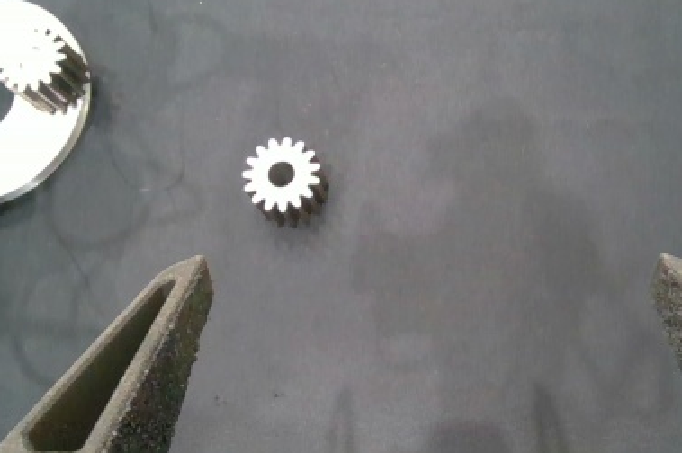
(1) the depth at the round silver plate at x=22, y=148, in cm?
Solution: Looks like 34.4 centimeters.
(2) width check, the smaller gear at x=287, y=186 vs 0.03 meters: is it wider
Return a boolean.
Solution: true
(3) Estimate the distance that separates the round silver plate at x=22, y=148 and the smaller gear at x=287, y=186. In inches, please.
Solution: Roughly 6.7 inches in a straight line.
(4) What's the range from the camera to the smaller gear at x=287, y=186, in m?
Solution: Roughly 0.309 meters from the viewpoint.
